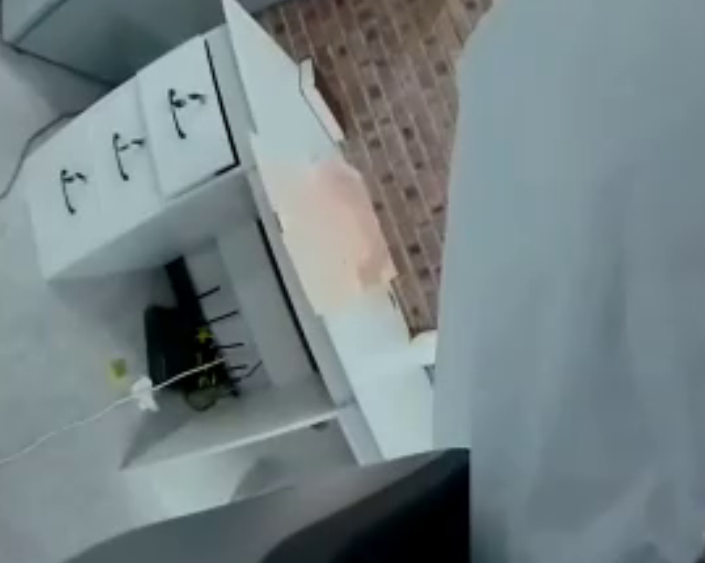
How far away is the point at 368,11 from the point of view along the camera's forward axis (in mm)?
1322

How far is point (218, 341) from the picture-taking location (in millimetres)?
1359

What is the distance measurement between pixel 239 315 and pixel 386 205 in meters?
0.611

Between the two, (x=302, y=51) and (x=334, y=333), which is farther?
(x=302, y=51)

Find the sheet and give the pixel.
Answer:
(656, 119)

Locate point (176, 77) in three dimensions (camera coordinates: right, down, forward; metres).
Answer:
(-0.411, -0.443, 0.842)

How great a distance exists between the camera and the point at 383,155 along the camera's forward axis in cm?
136.2

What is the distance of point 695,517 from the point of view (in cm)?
4.9

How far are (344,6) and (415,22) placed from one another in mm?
280

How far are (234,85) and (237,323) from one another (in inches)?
30.40

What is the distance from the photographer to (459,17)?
1.248 m

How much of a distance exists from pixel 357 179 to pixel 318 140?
8.67 inches

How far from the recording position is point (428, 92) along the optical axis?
1.304 metres

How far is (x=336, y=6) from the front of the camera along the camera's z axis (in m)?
1.346

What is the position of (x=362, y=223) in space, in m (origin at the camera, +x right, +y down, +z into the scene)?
(0.028, -0.173, 1.202)

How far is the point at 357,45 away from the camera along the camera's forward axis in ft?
4.410

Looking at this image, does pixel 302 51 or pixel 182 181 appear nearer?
pixel 182 181
